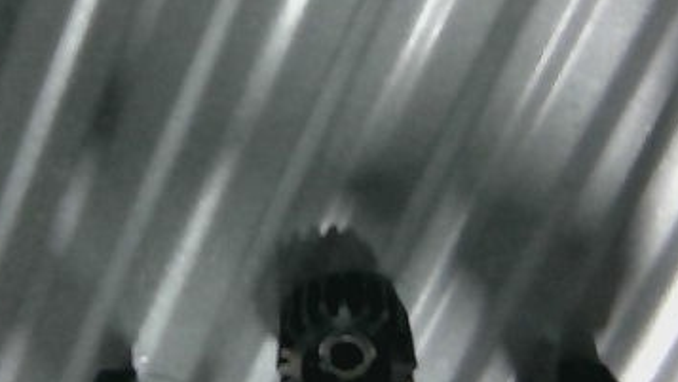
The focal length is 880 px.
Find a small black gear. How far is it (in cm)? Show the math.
Pixel: (348, 362)
Endpoints: (280, 348), (413, 348)
Apparent size = 413 − 280 = 133 px
Physical size ≈ 2.0 cm
Depth = focal length × physical size ÷ apparent size = 880 × 2.0 ÷ 133 = 13.2 cm
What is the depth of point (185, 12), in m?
0.133
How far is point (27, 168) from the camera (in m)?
0.139
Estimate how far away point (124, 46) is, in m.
0.134
